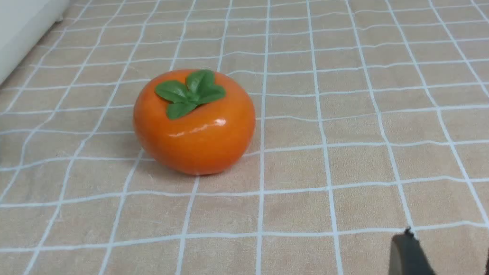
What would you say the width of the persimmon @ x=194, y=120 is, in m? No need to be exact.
0.08
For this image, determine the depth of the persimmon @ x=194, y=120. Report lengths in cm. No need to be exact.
28
